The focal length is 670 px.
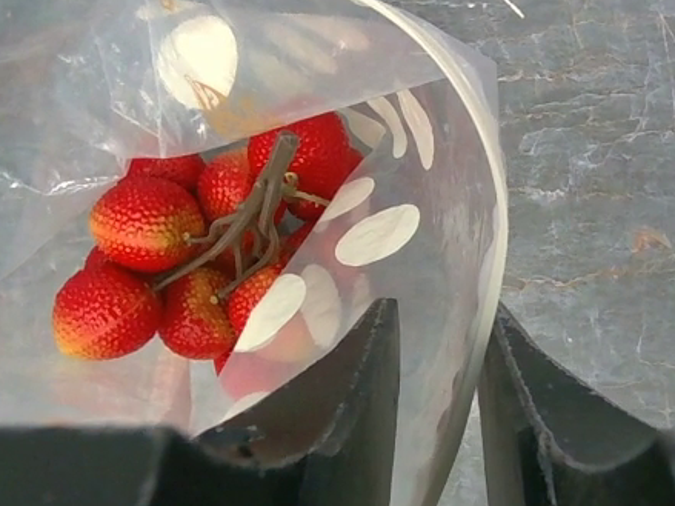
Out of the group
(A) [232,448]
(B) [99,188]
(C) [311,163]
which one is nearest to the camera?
(A) [232,448]

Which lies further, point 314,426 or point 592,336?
point 592,336

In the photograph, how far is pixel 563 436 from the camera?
0.07 meters

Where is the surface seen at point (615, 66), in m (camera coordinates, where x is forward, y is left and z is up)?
(0.328, -0.146, 0.098)

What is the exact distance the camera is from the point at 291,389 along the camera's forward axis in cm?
9.5

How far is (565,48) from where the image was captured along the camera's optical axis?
1.085 ft

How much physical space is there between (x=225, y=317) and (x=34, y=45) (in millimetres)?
187

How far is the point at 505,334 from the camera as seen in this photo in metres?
0.12

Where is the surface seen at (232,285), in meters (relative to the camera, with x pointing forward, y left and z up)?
(0.269, 0.039, -0.012)

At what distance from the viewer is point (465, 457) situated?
1.095ft

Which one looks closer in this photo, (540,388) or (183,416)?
(540,388)

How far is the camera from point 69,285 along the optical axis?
26.0cm

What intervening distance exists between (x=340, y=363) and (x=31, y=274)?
0.967 ft

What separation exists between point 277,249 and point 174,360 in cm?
11.3

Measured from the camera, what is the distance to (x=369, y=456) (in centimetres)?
8.9

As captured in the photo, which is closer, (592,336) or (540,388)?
(540,388)

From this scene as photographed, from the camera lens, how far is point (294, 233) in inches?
10.72

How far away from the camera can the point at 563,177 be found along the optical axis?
0.33 metres

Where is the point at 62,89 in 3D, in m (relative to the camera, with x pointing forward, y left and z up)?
(0.354, 0.135, 0.082)

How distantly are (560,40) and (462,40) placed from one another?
0.05m

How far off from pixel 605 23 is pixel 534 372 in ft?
0.96

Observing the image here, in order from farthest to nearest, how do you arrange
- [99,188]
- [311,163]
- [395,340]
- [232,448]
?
[99,188] → [311,163] → [395,340] → [232,448]

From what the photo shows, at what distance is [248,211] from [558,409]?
18.9 centimetres
